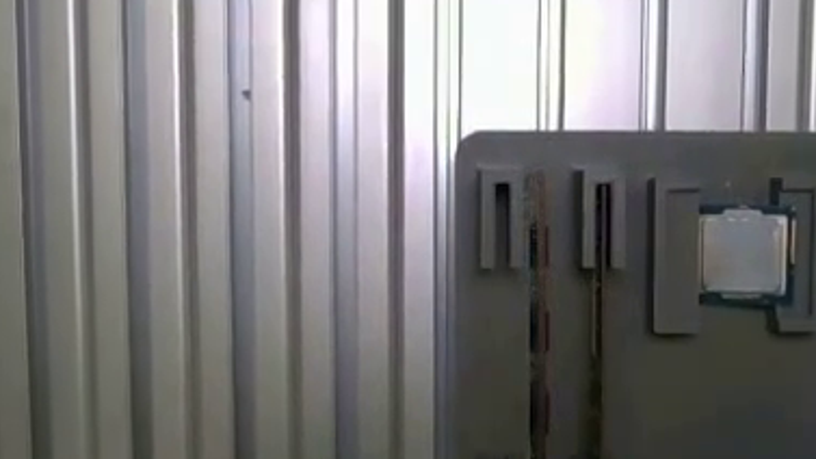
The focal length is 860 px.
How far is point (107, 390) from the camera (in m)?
0.328
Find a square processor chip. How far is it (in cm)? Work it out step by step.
Pixel: (747, 254)
Edge pixels: (744, 208), (744, 299)
Apparent size = 299 - 208 = 91 px
Real size ~ 3.4 cm
Distance from the camera = focal length * real size / apparent size = 860 * 3.4 / 91 = 32.1 cm
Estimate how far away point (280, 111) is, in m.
0.322
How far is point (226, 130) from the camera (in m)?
0.322
